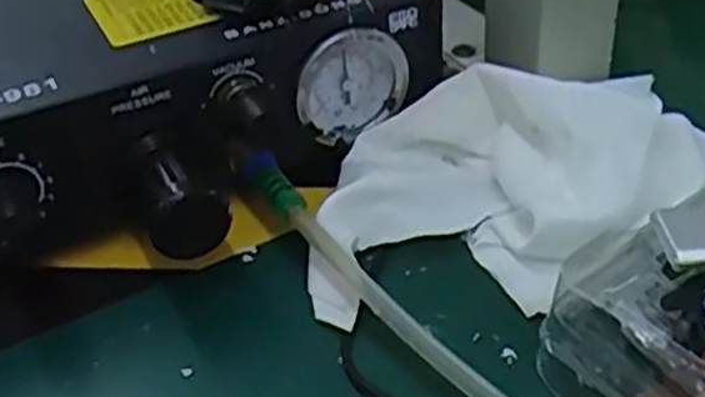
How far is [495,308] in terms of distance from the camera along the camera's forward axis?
0.281 meters

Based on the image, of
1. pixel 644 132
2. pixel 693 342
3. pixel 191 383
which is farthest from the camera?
pixel 644 132

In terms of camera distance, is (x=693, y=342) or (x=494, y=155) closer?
(x=693, y=342)

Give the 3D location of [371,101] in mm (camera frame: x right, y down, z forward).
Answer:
(7, -37, 342)

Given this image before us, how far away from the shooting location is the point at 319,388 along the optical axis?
26.0 centimetres

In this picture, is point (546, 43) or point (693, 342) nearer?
point (693, 342)

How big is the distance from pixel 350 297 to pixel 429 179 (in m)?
0.067

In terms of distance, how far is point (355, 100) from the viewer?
34.2 centimetres

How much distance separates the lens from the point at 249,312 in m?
0.289

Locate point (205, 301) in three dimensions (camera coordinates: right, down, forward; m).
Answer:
(-0.049, 0.034, 0.297)

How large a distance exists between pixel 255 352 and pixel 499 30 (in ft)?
0.581

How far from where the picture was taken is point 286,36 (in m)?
0.320

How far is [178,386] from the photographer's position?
26.7 cm

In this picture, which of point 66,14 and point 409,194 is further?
point 66,14

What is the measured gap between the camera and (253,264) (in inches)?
12.20

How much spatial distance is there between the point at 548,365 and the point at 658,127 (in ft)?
0.325

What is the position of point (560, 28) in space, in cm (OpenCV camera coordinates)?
(8.1, -6.6, 34.8)

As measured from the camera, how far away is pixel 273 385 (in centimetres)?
26.4

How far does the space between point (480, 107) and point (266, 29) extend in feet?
0.279

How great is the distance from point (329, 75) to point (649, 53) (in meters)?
0.374

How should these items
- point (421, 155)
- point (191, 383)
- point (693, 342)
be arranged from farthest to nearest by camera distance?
point (421, 155) > point (191, 383) > point (693, 342)

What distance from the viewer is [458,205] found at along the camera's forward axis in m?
0.318

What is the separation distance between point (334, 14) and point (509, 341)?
13.4 centimetres
